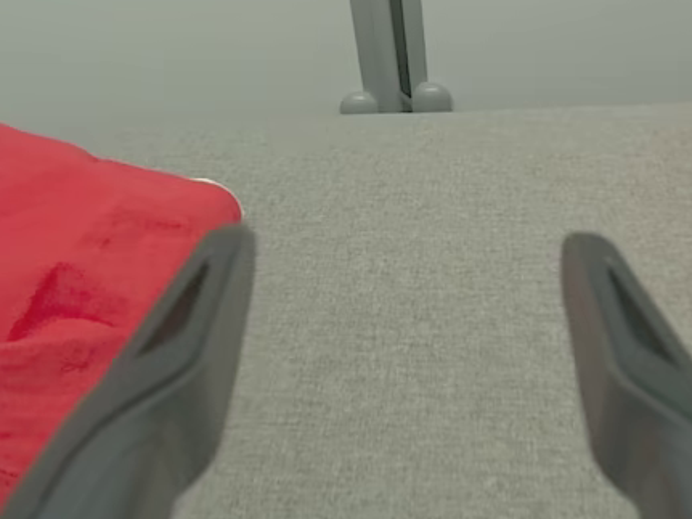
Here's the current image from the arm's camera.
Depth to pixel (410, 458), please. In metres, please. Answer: Roughly 0.249 m
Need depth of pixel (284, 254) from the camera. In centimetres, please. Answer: Roughly 34.5 cm
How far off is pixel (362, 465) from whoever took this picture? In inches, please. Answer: Roughly 9.8 in
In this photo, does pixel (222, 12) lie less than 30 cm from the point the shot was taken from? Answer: No
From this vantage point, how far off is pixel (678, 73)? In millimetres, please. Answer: Roughly 696 mm
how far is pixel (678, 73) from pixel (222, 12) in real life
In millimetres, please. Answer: Roughly 431 mm
